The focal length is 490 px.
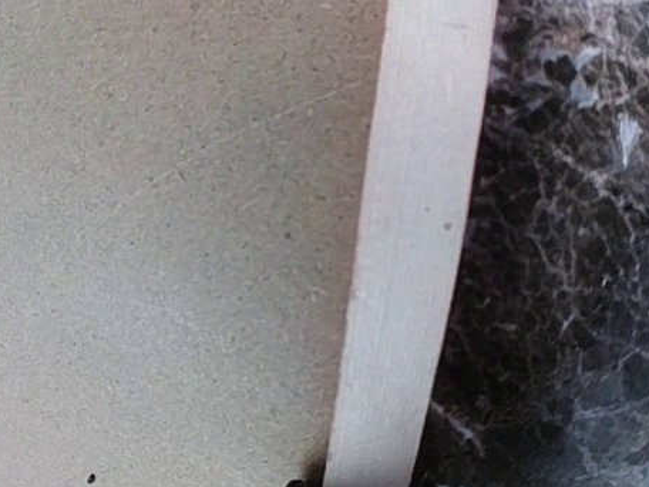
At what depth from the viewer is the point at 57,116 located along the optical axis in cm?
9.2

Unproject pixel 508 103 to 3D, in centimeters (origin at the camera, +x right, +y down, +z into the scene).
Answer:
(3.3, -2.5, 8.0)

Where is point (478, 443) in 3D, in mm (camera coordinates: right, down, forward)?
(32, 42, 94)

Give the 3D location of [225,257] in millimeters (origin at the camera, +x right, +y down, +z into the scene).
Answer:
(-18, 2, 89)

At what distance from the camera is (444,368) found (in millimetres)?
93

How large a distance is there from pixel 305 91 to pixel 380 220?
26 millimetres

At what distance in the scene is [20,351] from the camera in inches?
4.29

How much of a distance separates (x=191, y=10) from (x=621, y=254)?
0.301 ft

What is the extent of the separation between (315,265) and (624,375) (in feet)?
0.215

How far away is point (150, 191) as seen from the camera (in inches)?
3.54

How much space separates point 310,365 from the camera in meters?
0.088

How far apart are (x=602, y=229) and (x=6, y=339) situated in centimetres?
14.2

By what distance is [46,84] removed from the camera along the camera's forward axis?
3.62 inches

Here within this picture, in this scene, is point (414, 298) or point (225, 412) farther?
point (225, 412)

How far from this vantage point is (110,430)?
105mm

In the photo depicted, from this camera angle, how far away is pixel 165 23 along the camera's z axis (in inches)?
3.26

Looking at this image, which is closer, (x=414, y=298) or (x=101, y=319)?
(x=414, y=298)

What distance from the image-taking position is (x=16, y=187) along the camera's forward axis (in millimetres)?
99

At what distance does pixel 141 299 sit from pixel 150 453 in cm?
3.9

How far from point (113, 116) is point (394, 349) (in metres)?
0.069

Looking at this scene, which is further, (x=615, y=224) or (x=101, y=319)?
(x=101, y=319)
